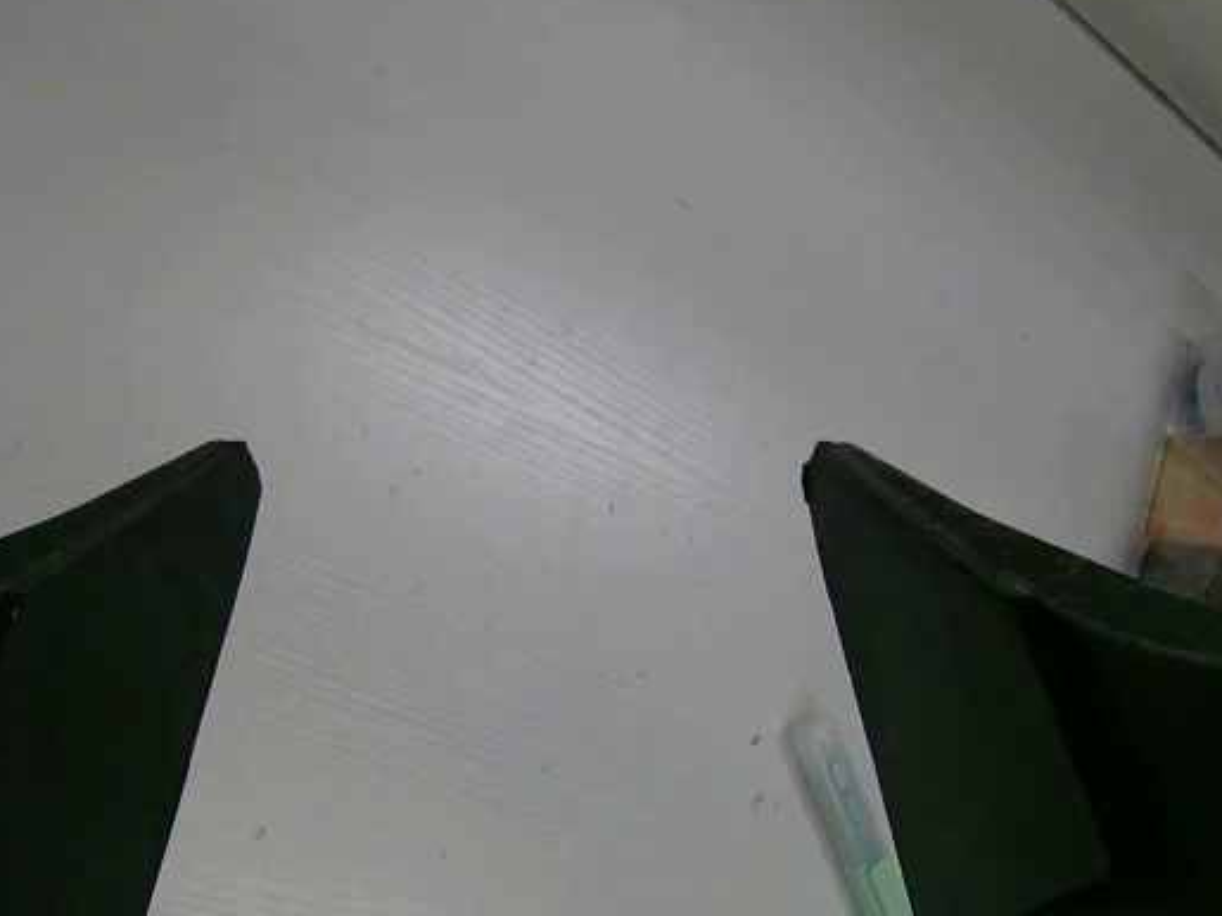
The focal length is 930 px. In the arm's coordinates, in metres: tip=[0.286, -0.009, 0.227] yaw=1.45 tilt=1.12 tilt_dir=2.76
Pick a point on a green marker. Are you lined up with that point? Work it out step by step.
Green marker: at (826, 767)
Spot straight below the gripper: (285, 492)
Offset right in the picture ≈ 0.254 m
Offset up in the picture ≈ -0.129 m
Picture right, in the arm's axes = (cos(yaw), sin(yaw)) = (cos(1.45), sin(1.45)) = (0.121, 0.993)
Picture up, in the arm's axes = (-sin(yaw), cos(yaw)) = (-0.993, 0.121)
Move = offset right × picture right + offset up × picture up = 0.254 × (0.121, 0.993) + (-0.129) × (-0.993, 0.121) = (0.159, 0.237) m
Target = tip + move = (0.286, -0.009) + (0.159, 0.237) = (0.445, 0.228) m
Distance to move = √(0.159² + 0.237²) = 0.285 m
Lined up (within 0.02 m)? 0.285 ≥ 0.02, so no
